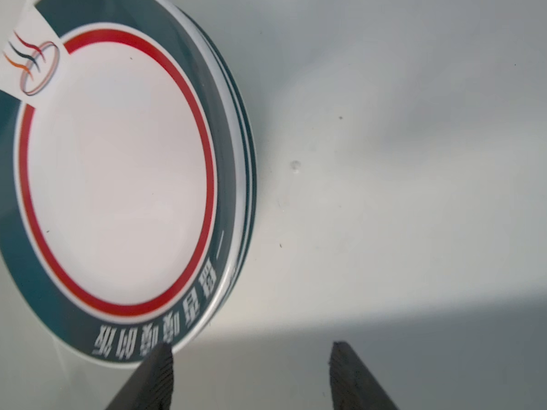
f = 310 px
Operator: how far is the HAO WEI plate at 119,157 off the gripper line vertically in the hand cam
(Unit: cm) No need to be exact. Positive means up.
Robot: 2
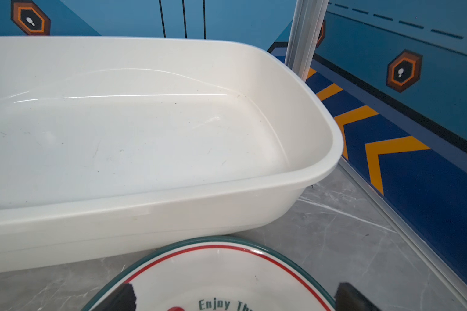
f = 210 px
Operator: how far is the HAO WEI plate at 230,304 off the gripper line vertically in the hand cam
(Unit: cm) No need to be exact. Use signs: + is up.
Robot: -7
